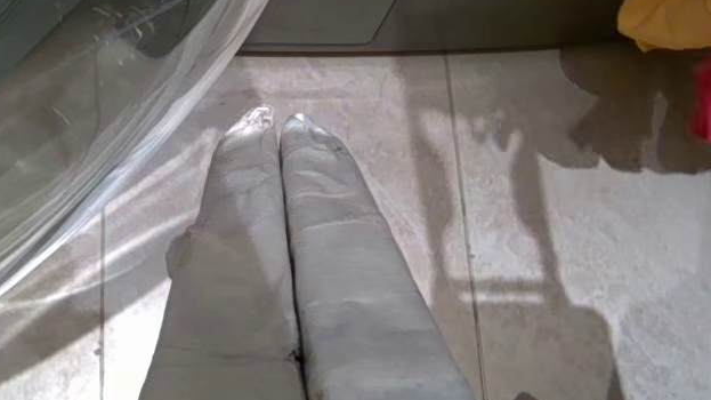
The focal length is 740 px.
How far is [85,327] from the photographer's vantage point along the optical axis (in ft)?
2.057

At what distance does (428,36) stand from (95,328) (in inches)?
16.19

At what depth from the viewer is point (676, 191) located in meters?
0.788

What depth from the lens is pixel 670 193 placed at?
786 millimetres

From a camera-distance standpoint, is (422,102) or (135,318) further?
(422,102)

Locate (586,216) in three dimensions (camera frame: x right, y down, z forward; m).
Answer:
(0.214, 0.015, 0.760)

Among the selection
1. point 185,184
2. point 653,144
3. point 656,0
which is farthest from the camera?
point 653,144

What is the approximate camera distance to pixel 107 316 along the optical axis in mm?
635

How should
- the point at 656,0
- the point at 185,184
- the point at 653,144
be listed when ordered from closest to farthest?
the point at 656,0, the point at 185,184, the point at 653,144

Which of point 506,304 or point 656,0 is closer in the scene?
point 656,0

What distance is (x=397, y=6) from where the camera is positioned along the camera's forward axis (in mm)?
646

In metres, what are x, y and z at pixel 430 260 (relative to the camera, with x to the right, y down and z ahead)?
(0.066, 0.055, 0.714)

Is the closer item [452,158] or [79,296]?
[79,296]

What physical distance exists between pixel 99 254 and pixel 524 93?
448 millimetres

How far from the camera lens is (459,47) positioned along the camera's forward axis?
29.79 inches

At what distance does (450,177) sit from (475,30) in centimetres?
14.0

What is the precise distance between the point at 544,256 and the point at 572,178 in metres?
0.085

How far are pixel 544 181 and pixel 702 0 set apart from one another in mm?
246

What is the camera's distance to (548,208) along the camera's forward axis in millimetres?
753

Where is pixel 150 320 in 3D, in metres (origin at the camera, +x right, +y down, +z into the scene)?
(-0.186, 0.109, 0.647)

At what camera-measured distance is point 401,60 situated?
0.761 meters

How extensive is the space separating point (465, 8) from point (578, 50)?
18.9cm

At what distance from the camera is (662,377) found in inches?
28.88
